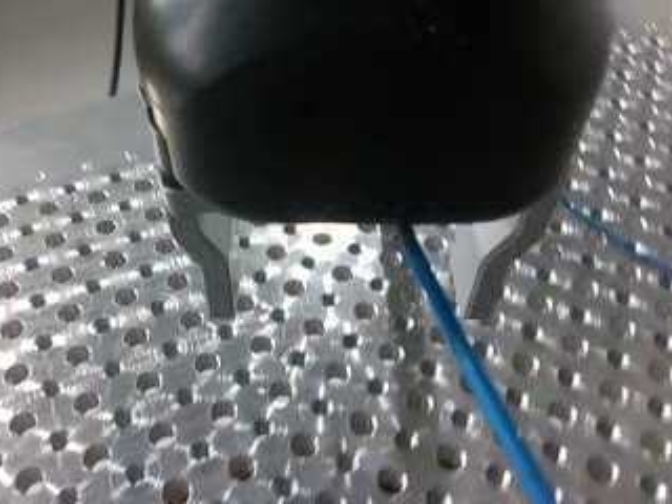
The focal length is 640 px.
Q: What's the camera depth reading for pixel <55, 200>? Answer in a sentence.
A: It's roughly 27.0 centimetres from the lens.
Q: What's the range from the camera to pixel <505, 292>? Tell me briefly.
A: Estimated at 24.1 centimetres.
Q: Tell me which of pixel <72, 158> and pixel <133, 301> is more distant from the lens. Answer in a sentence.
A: I think pixel <72, 158>.
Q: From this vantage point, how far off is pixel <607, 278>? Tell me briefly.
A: Looks like 24.8 centimetres.
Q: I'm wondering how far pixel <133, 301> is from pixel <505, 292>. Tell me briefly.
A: About 13.9 centimetres.
